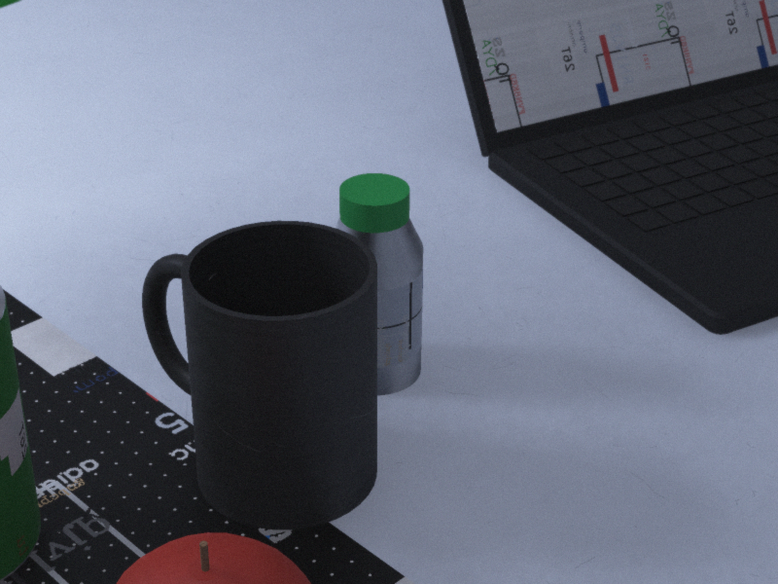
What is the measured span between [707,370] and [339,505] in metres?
0.196

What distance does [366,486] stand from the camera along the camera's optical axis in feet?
1.879

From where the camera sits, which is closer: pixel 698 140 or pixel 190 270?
pixel 190 270

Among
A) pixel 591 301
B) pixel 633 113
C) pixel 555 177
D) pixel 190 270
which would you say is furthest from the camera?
pixel 633 113

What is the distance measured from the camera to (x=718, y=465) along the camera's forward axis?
1.956ft

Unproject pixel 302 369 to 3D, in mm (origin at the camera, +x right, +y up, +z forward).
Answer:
(-31, -28, 521)

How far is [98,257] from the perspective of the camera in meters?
0.740

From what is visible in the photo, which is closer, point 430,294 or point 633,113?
point 430,294

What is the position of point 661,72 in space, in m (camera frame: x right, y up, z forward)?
(0.167, 0.134, 0.874)

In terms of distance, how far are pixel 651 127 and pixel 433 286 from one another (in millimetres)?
209

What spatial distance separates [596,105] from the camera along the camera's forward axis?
853 millimetres

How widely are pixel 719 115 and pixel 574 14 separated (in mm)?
108

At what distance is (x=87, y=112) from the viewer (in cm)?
89.3

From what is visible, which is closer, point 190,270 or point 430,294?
point 190,270

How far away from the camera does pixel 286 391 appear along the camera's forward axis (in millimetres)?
524

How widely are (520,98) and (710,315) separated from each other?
0.695ft

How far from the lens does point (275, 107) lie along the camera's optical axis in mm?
901

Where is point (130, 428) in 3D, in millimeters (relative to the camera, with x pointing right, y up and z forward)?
(-111, -59, 614)

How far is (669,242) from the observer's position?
732mm

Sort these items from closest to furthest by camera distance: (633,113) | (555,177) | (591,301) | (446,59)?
(591,301) < (555,177) < (633,113) < (446,59)

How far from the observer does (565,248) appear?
75.1 cm

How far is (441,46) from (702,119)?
0.211 meters

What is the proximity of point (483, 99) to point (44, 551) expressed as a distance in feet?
1.287
